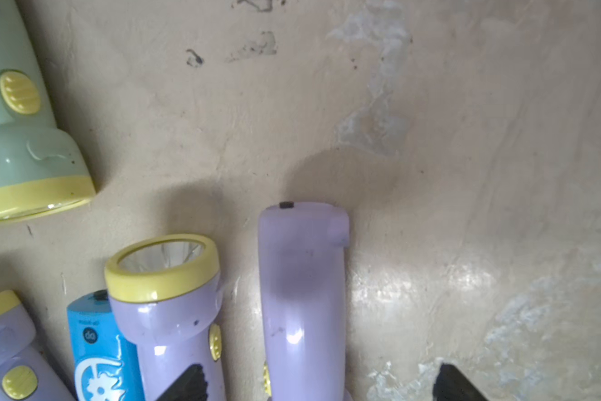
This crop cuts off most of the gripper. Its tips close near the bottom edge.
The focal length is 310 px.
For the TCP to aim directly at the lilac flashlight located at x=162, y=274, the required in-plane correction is 0.06 m to the left and 0.01 m up.
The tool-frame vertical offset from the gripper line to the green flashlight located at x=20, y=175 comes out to 0.05 m up.
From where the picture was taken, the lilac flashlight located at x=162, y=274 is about 0.12 m away.
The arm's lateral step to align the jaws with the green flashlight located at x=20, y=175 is 0.12 m to the left.
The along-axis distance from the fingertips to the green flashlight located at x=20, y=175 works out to 0.05 m.
